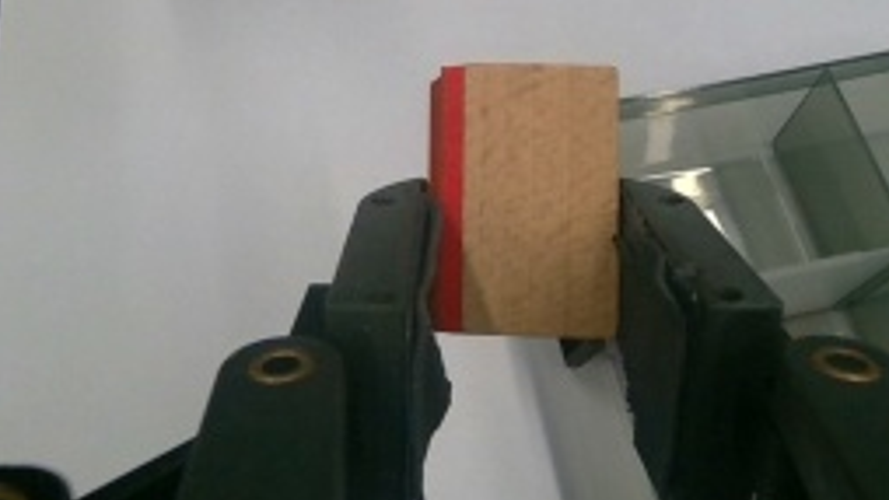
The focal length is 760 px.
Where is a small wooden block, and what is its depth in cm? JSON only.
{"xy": [530, 197], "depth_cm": 8.3}
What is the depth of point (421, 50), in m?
0.238
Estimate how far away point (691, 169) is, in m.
0.214
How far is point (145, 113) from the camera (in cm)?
22.8
